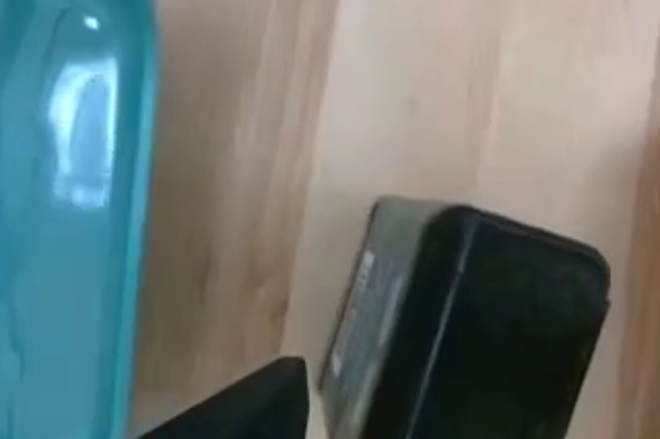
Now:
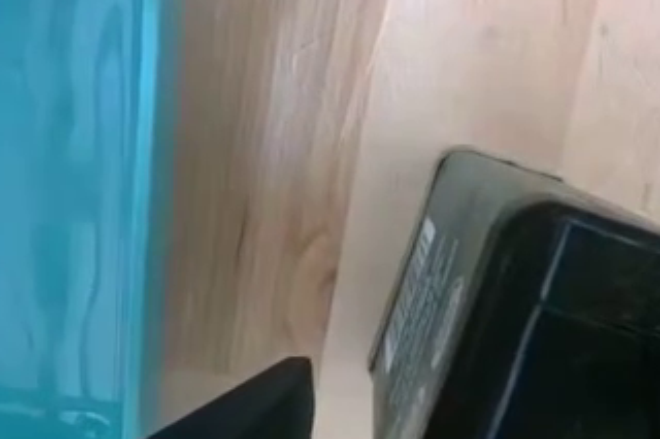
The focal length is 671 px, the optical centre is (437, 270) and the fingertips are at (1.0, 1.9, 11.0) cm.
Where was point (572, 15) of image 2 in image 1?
[476, 91]
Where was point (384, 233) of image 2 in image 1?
[329, 267]
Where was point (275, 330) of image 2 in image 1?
[233, 356]
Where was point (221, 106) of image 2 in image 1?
[189, 168]
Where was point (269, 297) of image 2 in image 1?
[228, 328]
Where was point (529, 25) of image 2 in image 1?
[442, 98]
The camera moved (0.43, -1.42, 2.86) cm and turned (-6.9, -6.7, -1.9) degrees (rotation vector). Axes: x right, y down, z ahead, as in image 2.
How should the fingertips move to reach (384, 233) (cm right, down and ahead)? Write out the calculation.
Same point in image 1: (329, 267)
Lens distortion: small
Corrected for the turn = (329, 267) rotated by (6.9, 6.7, 1.9) degrees = (409, 184)
Parallax in y = 184 - 233 = -49 px
Pixels from centre = 184 - 270 = -86 px
Depth = (focal length × move down - pixels from centre × move ahead) / parallax = (671 × (-1.42) - (-86) × 2.86) / (-49) = (-952.82 - (-245.96)) / (-49) = -706.86 / (-49) = 14.4 cm
Right of the camera = (x - centre x) × depth / focal length = (384 - 437) × 14.4 / 671 = -1.1 cm
Down from the camera = (y - centre y) × depth / focal length = (233 - 270) × 14.4 / 671 = -0.8 cm
Offset = (right, down, depth) - fingertips = (-1.1, -0.8, 14.4) - (1.0, 1.9, 11.0) = (-2.1, -2.7, 3.4) cm
Between the fingers? no
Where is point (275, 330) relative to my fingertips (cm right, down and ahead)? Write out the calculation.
Same point in image 1: (233, 356)
Lens distortion: small
Corrected for the turn = (233, 356) rotated by (6.9, 6.7, 1.9) degrees = (316, 268)
Parallax in y = 268 - 330 = -62 px
Pixels from centre = 268 - 270 = -2 px
Depth = (focal length × move down - pixels from centre × move ahead) / parallax = (671 × (-1.42) - (-2) × 2.86) / (-62) = (-952.82 - (-5.72)) / (-62) = -947.1 / (-62) = 15.3 cm
Right of the camera = (x - centre x) × depth / focal length = (275 - 437) × 15.3 / 671 = -3.7 cm
Down from the camera = (y - centre y) × depth / focal length = (330 - 270) × 15.3 / 671 = 1.4 cm
Offset = (right, down, depth) - fingertips = (-3.7, 1.4, 15.3) - (1.0, 1.9, 11.0) = (-4.7, -0.5, 4.3) cm
Between the fingers? no
